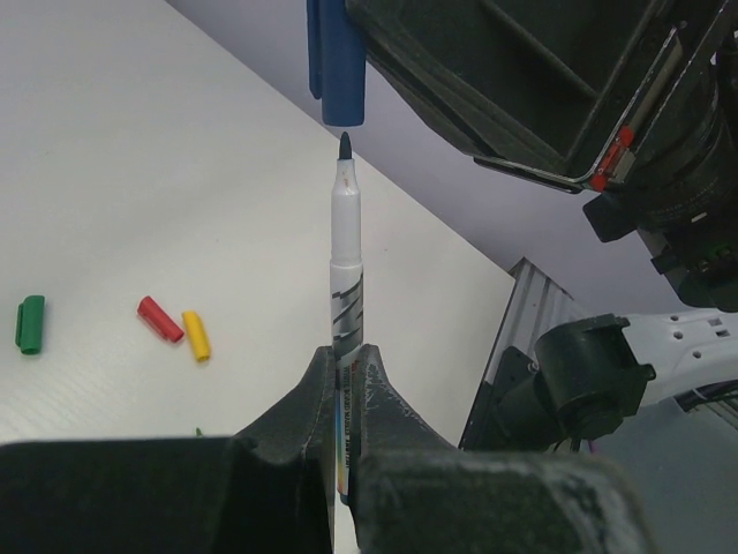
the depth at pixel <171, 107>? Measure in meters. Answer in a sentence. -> From the lens, pixel <171, 107> is about 0.511 meters away.
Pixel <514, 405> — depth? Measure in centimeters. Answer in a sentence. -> The distance between the lens and pixel <514, 405> is 42.8 centimeters.
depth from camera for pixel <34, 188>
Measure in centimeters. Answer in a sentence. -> Seen from the camera, pixel <34, 188> lies at a depth of 36.5 centimeters.
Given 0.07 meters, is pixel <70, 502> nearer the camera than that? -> yes
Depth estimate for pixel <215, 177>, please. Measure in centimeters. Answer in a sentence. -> Along the camera's viewing axis, pixel <215, 177> is 47.7 centimeters out.
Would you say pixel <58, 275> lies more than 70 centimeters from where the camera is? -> no
